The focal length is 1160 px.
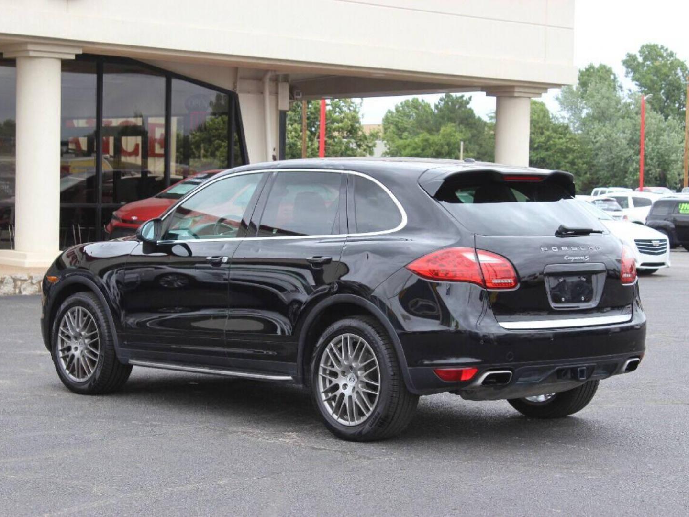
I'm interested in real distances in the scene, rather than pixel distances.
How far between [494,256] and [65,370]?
3.81 meters

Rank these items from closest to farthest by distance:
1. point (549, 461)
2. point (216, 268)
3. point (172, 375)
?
1. point (549, 461)
2. point (216, 268)
3. point (172, 375)

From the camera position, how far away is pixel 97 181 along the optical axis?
71.5 ft

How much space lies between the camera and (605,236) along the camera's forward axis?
7200 millimetres

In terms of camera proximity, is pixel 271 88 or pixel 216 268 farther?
pixel 271 88

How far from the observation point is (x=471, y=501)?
5.68 m

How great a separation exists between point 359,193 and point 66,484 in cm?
260

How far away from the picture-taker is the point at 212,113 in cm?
2444

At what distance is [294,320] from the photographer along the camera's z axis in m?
7.29

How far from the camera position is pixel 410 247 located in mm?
6793

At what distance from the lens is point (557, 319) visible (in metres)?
6.74

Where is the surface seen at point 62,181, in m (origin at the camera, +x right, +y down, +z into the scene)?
(-5.19, -1.42, 21.26)

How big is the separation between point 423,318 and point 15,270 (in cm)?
1213

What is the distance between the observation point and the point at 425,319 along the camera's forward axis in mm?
6637

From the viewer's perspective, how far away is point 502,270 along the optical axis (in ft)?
21.7

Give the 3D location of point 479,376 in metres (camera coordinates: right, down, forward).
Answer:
(0.76, 0.66, 6.53)

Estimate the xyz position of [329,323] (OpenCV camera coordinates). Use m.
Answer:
(-0.09, 0.41, 7.23)

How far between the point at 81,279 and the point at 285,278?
2100mm

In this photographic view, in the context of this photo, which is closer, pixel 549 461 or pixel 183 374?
pixel 549 461

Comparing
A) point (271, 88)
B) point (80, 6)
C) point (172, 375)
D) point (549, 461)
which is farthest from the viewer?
point (271, 88)

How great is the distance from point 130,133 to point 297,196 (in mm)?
15299

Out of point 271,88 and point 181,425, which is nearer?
point 181,425

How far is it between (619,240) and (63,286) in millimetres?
4220
